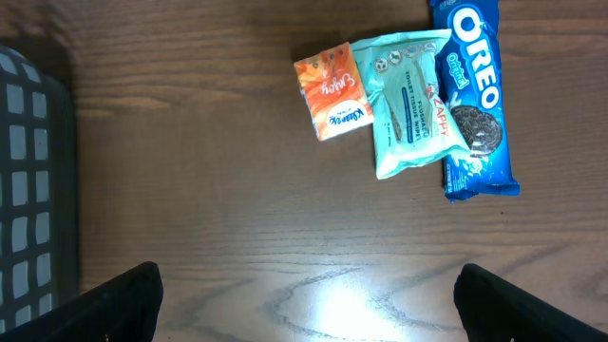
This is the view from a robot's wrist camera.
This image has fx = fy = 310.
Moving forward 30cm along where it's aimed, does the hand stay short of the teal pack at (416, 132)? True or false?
false

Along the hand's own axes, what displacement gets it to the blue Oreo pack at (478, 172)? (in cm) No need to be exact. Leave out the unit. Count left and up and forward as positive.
(-15, -4, 17)

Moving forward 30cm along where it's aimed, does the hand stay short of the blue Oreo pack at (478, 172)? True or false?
false

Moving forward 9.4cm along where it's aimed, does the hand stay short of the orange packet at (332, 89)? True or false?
true

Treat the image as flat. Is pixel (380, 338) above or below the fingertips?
below

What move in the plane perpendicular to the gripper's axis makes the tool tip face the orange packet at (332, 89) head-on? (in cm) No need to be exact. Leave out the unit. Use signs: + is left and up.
(-2, 2)

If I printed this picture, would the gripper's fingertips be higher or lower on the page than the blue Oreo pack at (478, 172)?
lower

